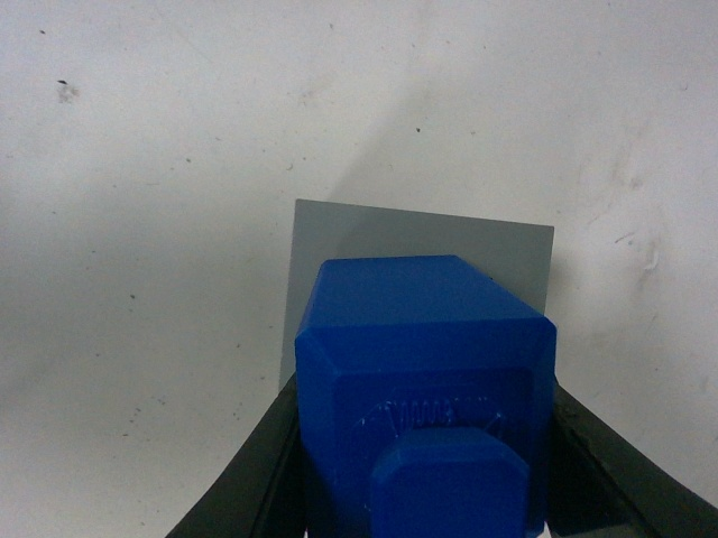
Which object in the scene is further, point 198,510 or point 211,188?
point 211,188

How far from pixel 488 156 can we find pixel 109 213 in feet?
0.616

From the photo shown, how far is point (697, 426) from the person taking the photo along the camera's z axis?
0.239m

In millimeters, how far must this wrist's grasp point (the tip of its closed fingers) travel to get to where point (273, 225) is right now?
136

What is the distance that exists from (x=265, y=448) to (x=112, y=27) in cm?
22.4

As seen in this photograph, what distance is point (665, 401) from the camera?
0.779 ft

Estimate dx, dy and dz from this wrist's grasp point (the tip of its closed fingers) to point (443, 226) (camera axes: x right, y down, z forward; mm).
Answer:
(20, -38, 50)

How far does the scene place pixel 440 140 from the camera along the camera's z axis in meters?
0.221

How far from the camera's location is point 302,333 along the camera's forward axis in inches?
2.92

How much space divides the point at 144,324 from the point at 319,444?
6.85 inches

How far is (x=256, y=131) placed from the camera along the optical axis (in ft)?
0.708

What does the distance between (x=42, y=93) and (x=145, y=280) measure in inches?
3.94

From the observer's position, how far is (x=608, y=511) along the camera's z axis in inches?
2.58

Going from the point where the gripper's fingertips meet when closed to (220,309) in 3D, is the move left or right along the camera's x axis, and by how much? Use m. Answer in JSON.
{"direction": "left", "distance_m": 0.076}

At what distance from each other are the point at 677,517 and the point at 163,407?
8.47 inches

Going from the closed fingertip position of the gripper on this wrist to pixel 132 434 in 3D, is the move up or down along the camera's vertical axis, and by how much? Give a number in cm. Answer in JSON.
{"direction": "down", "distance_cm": 5.7}

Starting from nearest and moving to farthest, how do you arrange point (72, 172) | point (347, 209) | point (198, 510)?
1. point (198, 510)
2. point (347, 209)
3. point (72, 172)

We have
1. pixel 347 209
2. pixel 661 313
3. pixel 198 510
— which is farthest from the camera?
pixel 661 313

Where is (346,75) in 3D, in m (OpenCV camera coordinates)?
(-0.007, -0.097, 0.217)

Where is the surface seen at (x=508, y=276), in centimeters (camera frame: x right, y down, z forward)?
(5.1, 0.1, 15.1)

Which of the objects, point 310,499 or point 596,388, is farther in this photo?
point 596,388

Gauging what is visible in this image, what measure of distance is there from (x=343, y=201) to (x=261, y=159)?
0.146 feet

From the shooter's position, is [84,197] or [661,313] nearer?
[84,197]

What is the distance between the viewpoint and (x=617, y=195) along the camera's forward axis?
0.228 m

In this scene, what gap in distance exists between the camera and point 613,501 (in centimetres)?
6.4

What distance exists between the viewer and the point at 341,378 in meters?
0.070

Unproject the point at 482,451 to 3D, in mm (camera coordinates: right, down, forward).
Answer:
(18, 25, 64)
